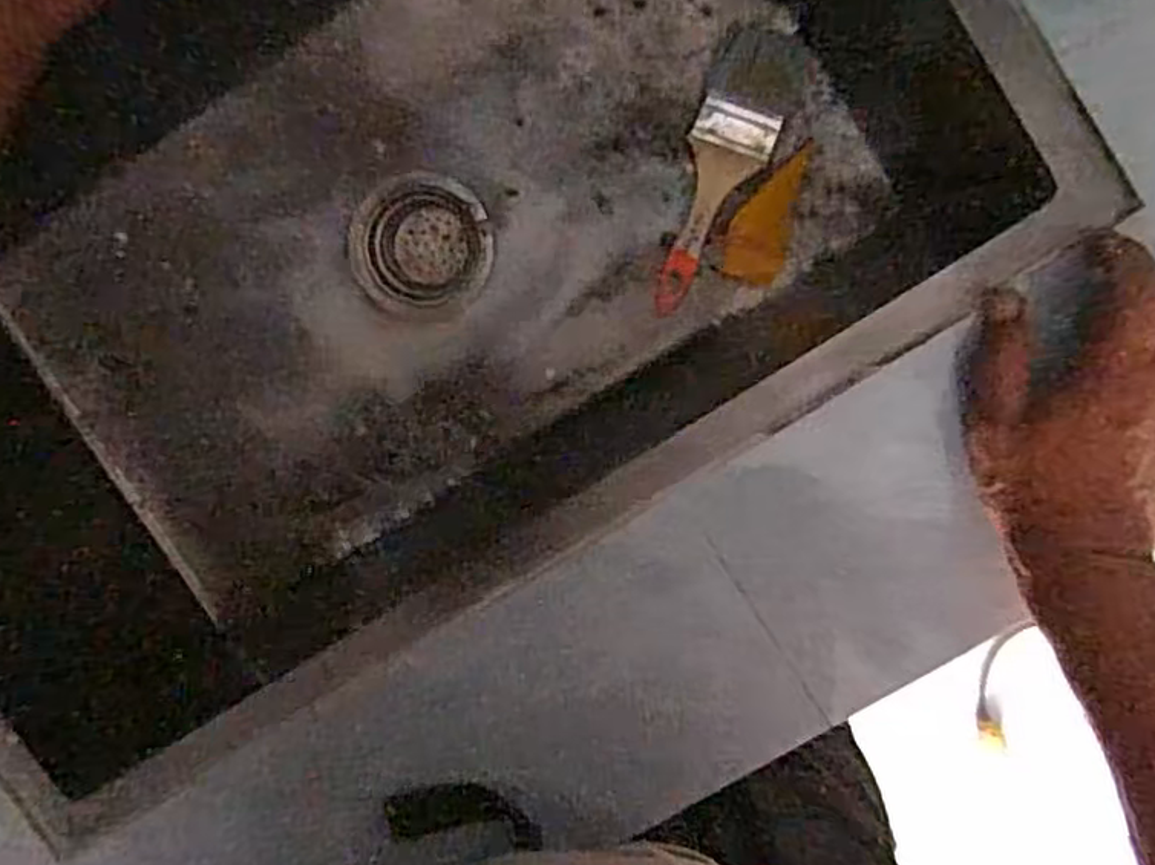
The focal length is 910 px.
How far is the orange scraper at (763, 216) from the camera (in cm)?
63.7
